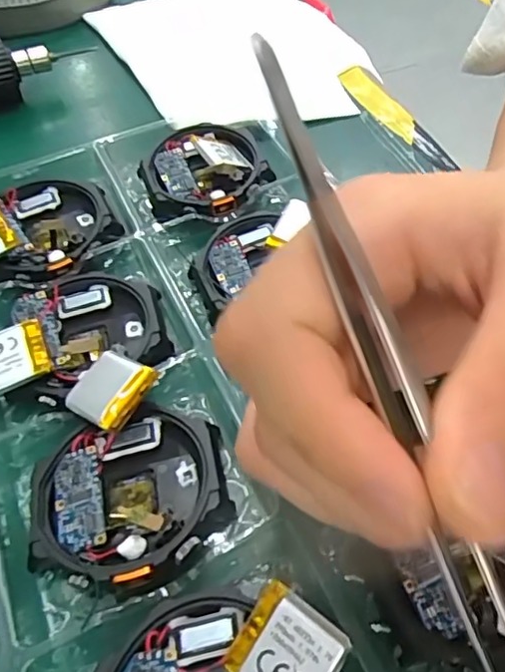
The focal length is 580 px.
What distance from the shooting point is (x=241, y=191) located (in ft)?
0.78

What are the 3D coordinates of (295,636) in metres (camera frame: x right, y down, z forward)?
(0.010, 0.067, 0.138)

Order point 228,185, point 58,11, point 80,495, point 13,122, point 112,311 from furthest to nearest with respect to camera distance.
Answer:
point 58,11
point 13,122
point 228,185
point 112,311
point 80,495

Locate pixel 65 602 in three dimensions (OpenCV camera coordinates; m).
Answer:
(-0.048, 0.068, 0.164)

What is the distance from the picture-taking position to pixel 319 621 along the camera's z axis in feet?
0.45

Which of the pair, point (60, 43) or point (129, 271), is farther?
point (60, 43)

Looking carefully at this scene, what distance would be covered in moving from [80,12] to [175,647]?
1.215 ft

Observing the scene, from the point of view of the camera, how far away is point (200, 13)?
393 mm

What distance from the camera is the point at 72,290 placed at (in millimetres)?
217

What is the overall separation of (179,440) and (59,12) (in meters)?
0.31

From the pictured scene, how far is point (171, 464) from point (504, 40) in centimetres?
24.6

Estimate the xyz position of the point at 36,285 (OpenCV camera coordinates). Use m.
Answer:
(-0.079, -0.019, 0.219)

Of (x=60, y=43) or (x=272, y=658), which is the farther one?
(x=60, y=43)

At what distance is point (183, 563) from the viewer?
0.16 metres

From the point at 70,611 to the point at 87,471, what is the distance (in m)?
0.04

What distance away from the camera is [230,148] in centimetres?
24.9

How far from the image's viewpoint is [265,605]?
14.4cm

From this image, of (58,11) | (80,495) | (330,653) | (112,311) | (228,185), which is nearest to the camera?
(330,653)

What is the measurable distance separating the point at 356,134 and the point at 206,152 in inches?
3.26

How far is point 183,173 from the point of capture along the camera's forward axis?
0.25m

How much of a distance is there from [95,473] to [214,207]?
0.375ft

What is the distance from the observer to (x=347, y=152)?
0.889 ft

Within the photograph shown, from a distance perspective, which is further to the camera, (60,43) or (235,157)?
(60,43)
